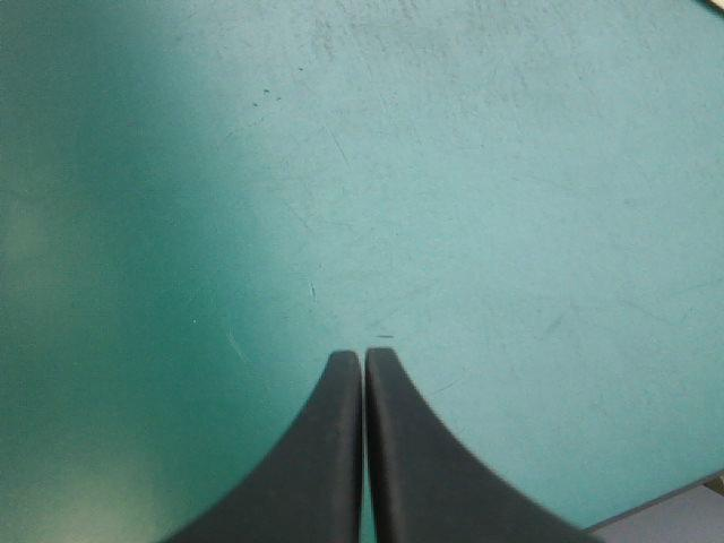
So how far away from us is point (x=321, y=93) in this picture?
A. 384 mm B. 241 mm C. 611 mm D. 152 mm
A
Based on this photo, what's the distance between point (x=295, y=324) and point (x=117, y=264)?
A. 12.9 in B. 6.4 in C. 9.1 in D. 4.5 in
D
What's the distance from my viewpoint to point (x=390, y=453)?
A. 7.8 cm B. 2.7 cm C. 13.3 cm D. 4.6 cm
A
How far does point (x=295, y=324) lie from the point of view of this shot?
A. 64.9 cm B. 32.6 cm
B
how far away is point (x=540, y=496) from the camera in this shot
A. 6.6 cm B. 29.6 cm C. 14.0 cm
B
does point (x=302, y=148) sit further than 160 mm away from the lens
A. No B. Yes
B
